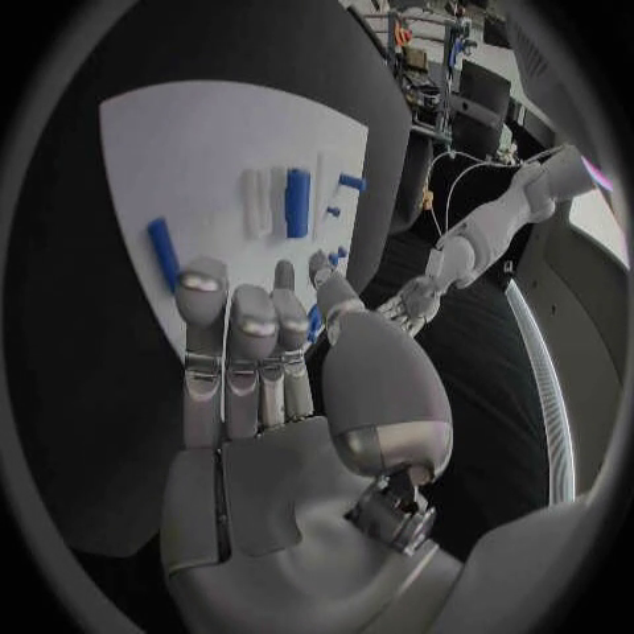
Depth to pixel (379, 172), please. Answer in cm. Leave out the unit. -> 38.8
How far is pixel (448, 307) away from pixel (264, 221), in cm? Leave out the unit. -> 181.3
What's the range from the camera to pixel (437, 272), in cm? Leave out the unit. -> 29.9
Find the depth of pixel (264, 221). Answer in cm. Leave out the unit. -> 17.4
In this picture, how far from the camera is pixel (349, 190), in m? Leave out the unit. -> 0.296
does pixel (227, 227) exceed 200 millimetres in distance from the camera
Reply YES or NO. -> NO
